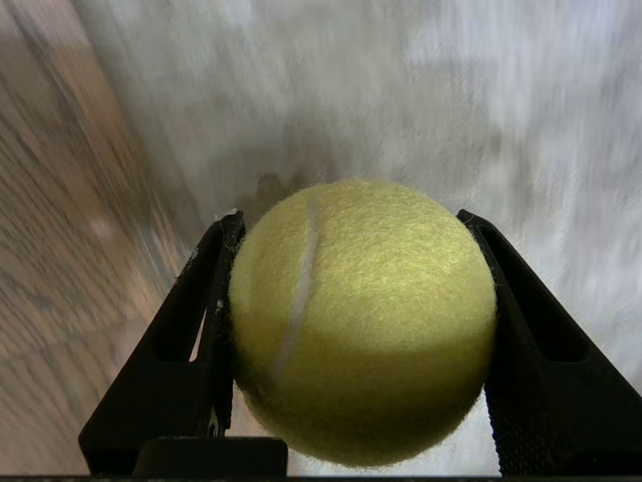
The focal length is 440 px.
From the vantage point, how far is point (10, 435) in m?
0.235

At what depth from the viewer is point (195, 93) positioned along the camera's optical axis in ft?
0.580

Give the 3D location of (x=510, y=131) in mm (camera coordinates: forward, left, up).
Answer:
(225, -97, 56)

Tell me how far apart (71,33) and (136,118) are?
0.117ft

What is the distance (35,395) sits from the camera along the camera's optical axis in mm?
228

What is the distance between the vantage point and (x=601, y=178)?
0.255 m

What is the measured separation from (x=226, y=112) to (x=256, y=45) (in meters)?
0.029

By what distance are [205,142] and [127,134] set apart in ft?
0.103

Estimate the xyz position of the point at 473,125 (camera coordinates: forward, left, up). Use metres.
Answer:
(0.217, -0.075, 0.057)

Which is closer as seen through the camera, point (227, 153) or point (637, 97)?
point (227, 153)

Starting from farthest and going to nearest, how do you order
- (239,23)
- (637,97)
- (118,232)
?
(637,97), (118,232), (239,23)

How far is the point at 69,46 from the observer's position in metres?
0.158

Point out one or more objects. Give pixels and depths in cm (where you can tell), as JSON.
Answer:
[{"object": "tennis ball", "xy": [362, 322]}, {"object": "pale carpet", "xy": [553, 133], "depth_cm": 23.2}]

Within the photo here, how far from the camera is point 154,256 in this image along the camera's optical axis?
0.207 metres

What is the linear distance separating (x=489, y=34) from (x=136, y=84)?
0.154 metres

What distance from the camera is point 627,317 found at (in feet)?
1.076

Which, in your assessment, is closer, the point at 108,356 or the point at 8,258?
the point at 8,258

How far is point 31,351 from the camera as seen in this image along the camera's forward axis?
0.215 meters
